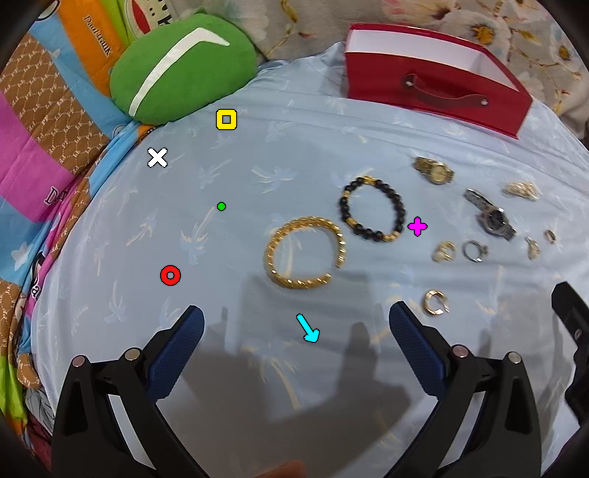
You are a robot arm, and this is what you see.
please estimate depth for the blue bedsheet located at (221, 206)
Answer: ~21.4cm
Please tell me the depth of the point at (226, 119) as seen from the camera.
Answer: ~33.2cm
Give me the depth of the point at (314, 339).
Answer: ~13.4cm
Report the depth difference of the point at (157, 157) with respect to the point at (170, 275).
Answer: ~13.2cm
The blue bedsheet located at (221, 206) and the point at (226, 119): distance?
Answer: ~21.1cm
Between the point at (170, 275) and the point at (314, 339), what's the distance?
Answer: ~13.5cm
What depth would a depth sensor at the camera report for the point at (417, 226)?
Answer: ~16.6cm
